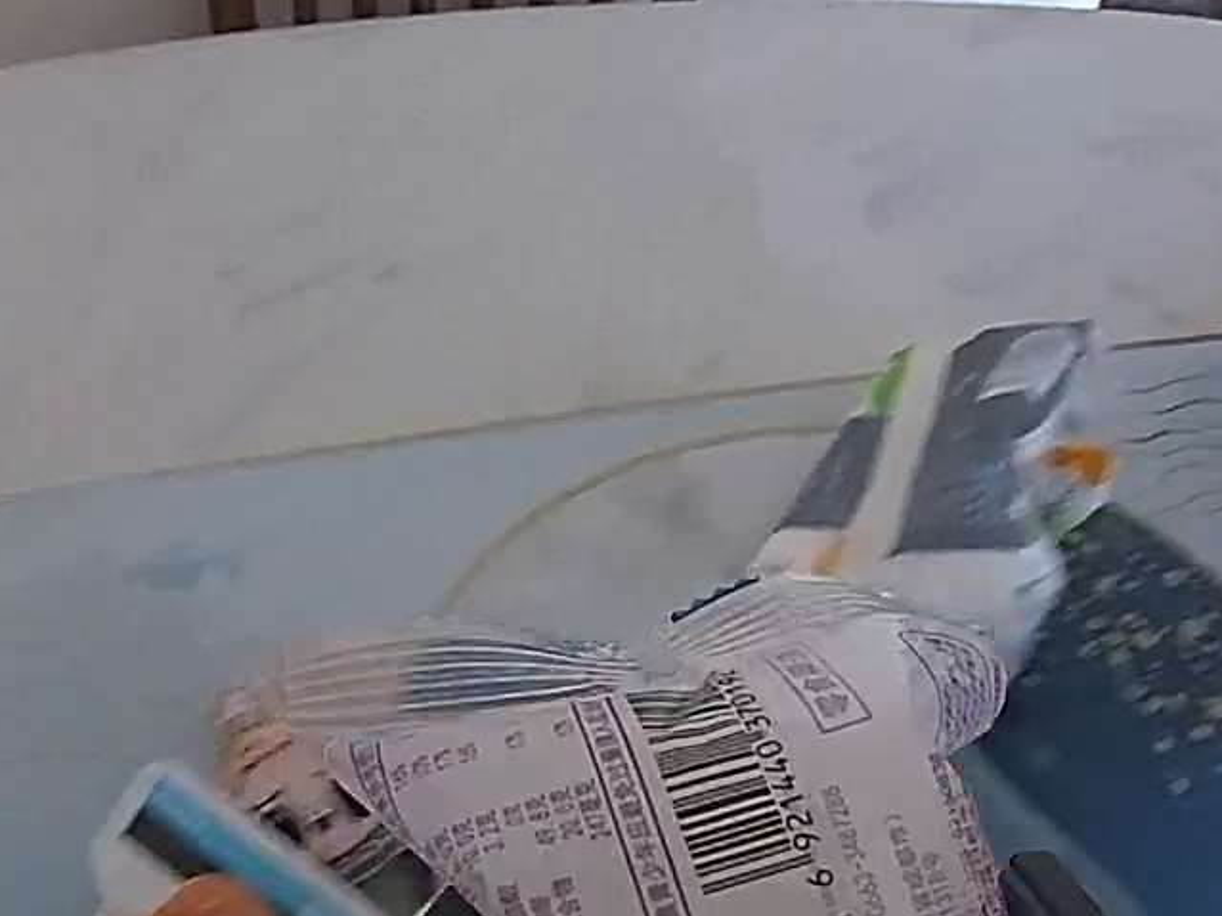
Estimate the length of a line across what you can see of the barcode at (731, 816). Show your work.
Real span ≈ 2.0 cm
Edge pixels: (687, 694), (756, 883)
Span in the image = √((756 - 687)² + (883 - 694)²) = 201 px
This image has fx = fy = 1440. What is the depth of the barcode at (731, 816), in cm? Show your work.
Depth = focal length × real span / span in the image = 1440 × 2.0 / 201 = 14.3 cm
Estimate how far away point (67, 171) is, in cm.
52.0
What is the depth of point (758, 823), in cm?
13.1
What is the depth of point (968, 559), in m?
0.33
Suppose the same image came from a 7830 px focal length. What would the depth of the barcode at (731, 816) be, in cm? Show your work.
Depth = focal length × real span / span in the image = 7830 × 2.0 / 201 = 77.9 cm
